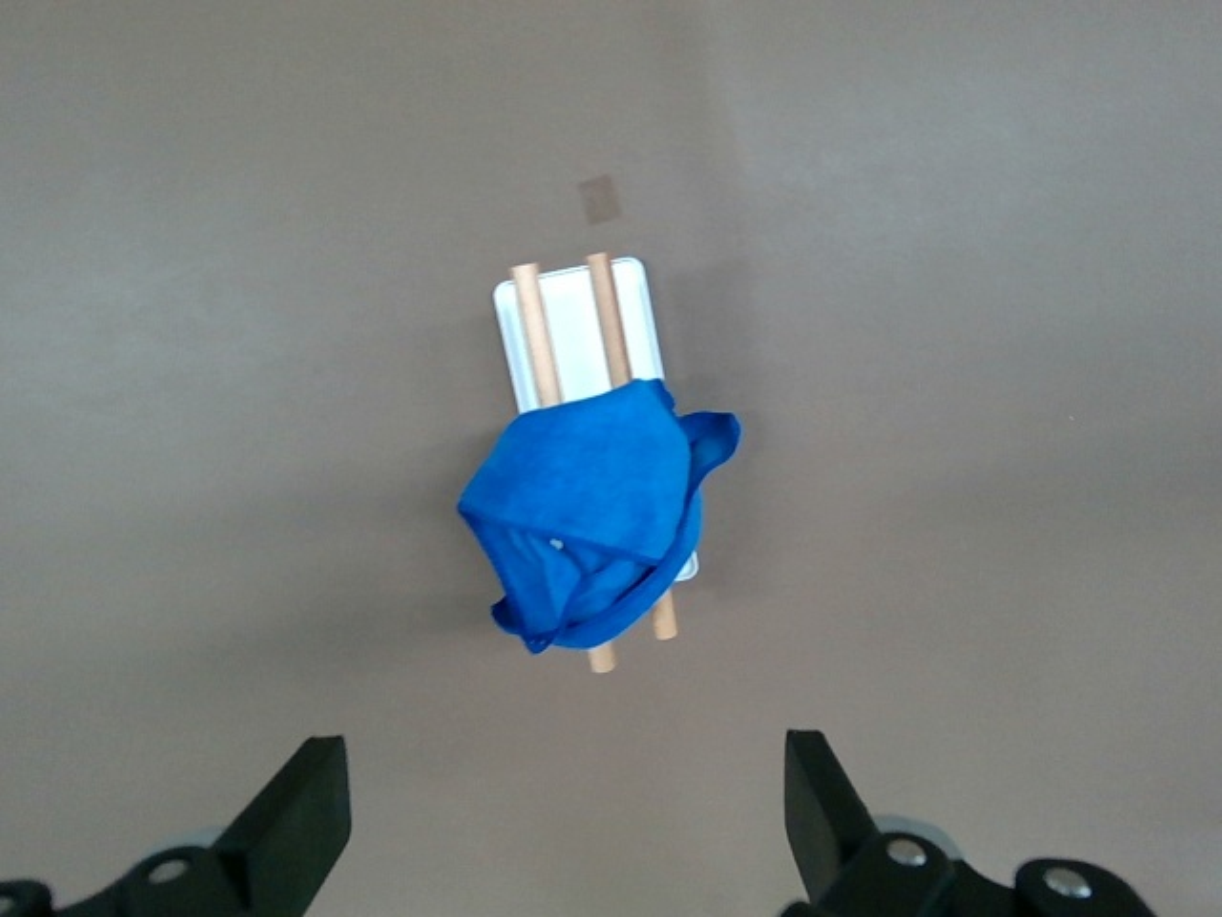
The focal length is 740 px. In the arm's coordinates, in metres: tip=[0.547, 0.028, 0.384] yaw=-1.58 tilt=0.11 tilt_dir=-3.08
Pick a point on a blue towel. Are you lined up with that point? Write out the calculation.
Blue towel: pixel (579, 507)
Where the gripper would land: (594, 488)
Offset right in the image ≈ -0.008 m
Offset up in the image ≈ -0.009 m
Image right, in the arm's axes = (cos(yaw), sin(yaw)) = (cos(-1.58), sin(-1.58)) = (-0.009, -1.000)
Image up, in the arm's axes = (-sin(yaw), cos(yaw)) = (1.000, -0.009)
Move = offset right × image right + offset up × image up = -0.008 × (-0.009, -1.000) + (-0.009) × (1.000, -0.009) = (-0.009, 0.008) m
New position = tip + move = (0.547, 0.028) + (-0.009, 0.008) = (0.538, 0.036) m
Distance to move = √((-0.009)² + 0.008²) = 0.012 m
Lined up (within 0.02 m)? 0.012 < 0.02, so yes
